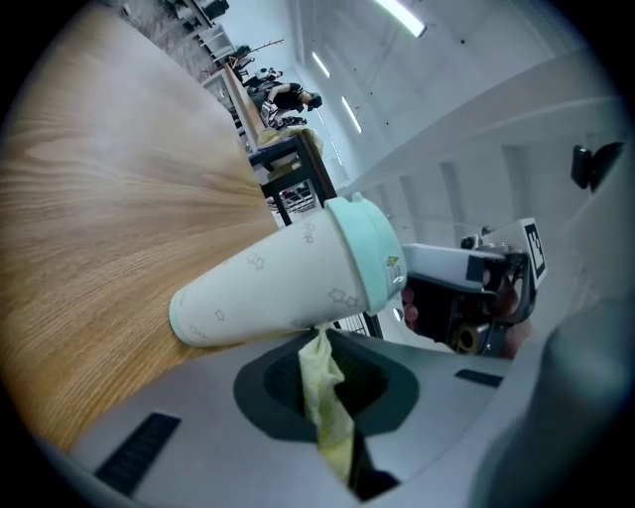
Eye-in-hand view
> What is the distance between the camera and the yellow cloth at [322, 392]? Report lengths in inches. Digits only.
2.9
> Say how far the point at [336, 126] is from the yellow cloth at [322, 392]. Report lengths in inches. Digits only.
218.9
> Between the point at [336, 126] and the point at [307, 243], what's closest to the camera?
point at [307, 243]
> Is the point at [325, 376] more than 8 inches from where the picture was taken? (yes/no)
no
